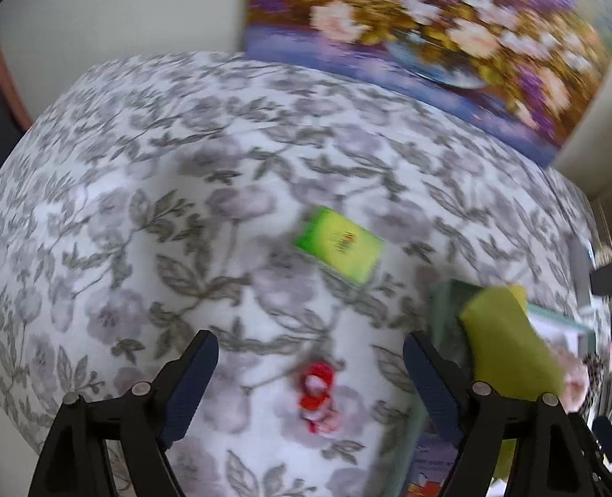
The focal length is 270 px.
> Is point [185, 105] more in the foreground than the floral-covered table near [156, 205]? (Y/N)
N
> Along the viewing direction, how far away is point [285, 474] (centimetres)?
About 15.9 cm
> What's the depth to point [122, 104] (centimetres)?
About 33.0 cm
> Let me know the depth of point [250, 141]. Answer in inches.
About 11.2 in
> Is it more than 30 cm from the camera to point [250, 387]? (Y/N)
N
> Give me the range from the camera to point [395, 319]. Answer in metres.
About 0.221 m
